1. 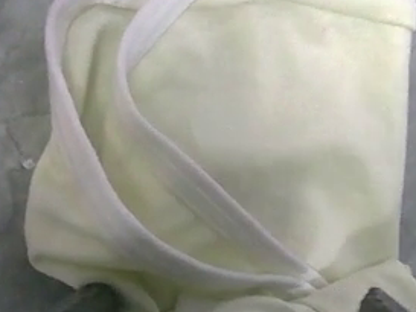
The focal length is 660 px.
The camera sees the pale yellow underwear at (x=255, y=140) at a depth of 15.6cm.
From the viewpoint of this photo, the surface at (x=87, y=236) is 14.1cm away.
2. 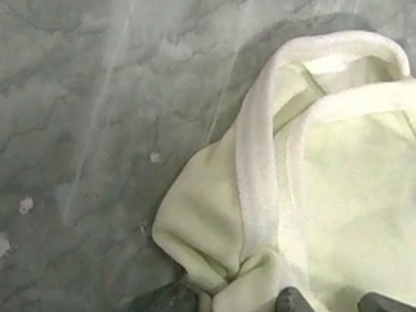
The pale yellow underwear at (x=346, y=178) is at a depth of 16.7cm.
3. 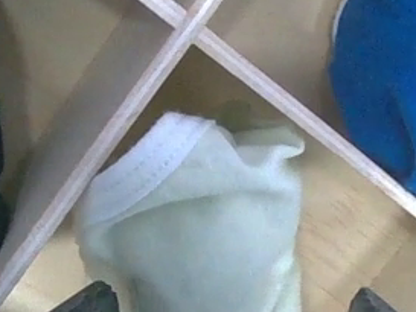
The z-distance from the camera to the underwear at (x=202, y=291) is 14.4cm.
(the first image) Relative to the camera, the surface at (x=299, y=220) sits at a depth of 15.9cm.
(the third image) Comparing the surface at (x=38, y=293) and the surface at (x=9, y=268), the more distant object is the surface at (x=38, y=293).
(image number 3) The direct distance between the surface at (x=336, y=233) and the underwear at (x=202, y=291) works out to 6.5cm.
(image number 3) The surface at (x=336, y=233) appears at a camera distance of 19.4cm.
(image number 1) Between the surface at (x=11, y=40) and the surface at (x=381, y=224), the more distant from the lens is the surface at (x=381, y=224).
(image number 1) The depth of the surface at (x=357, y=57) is 16.8cm.
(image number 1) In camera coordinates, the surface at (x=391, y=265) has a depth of 16.8cm.
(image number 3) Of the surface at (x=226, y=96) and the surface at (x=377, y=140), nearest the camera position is the surface at (x=377, y=140).
